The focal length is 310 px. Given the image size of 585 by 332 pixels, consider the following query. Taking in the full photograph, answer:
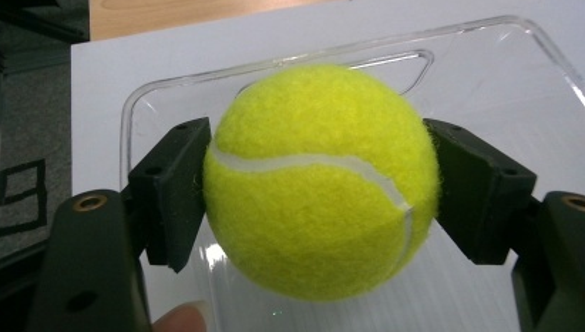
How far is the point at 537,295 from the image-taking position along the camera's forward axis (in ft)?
0.22

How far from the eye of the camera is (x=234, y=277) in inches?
6.08

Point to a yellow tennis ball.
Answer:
[320,183]

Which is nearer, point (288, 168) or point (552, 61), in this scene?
point (288, 168)

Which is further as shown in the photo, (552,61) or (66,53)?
(66,53)

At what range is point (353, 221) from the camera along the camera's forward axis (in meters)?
0.08

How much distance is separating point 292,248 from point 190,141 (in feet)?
0.14

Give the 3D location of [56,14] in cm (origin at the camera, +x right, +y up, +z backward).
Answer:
(-87.5, 55.9, -114.4)

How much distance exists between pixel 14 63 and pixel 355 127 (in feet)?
4.51

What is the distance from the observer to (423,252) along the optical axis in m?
0.16

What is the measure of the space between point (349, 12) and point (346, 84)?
0.17 m

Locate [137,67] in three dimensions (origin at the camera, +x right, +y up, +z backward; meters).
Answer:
(-0.105, 0.066, -0.208)

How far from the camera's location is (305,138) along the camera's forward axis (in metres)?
0.08

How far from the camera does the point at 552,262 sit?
2.45 inches

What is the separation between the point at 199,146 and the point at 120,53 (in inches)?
6.39

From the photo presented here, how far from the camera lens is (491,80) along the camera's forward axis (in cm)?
20.5

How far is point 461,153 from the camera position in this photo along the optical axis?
0.09m

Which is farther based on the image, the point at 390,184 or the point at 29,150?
the point at 29,150
